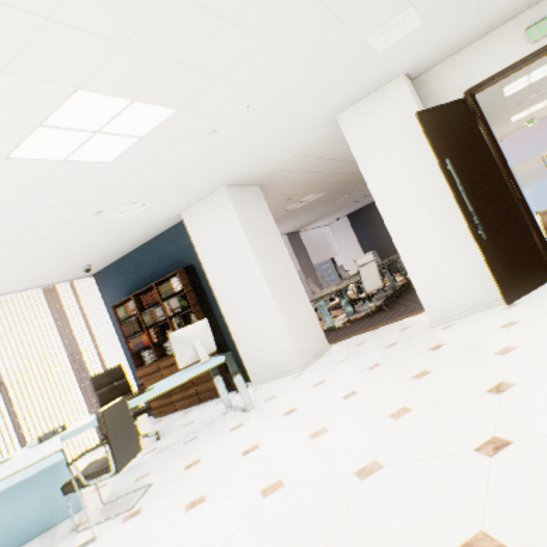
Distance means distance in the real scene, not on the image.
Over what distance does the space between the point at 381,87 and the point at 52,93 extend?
385cm

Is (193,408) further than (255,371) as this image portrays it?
Yes

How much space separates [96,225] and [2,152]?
108 inches

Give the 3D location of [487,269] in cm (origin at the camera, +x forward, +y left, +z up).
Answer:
(518, -254, 6)

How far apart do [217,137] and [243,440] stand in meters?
3.15

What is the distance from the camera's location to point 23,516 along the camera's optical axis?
461cm

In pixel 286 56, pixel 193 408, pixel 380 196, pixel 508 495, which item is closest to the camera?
pixel 508 495

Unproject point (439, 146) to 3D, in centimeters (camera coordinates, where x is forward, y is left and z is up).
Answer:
(503, -194, 148)

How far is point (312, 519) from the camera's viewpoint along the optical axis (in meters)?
2.52

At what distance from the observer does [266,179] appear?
7.50 m

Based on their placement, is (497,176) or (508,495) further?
(497,176)

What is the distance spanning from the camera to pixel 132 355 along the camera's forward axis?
8511mm

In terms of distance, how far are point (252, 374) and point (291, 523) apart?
466 cm

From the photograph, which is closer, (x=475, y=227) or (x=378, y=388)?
(x=378, y=388)

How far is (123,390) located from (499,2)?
687 centimetres

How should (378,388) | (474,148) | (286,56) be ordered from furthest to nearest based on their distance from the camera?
(474,148) → (378,388) → (286,56)

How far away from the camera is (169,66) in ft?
10.6

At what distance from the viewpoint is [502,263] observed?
500cm

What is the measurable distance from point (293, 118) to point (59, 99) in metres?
2.80

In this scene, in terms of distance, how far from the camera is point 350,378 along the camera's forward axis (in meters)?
5.00

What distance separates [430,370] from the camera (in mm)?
4015

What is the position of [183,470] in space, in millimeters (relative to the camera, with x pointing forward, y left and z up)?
(4535, 842, -1865)

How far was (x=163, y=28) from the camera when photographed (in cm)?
280
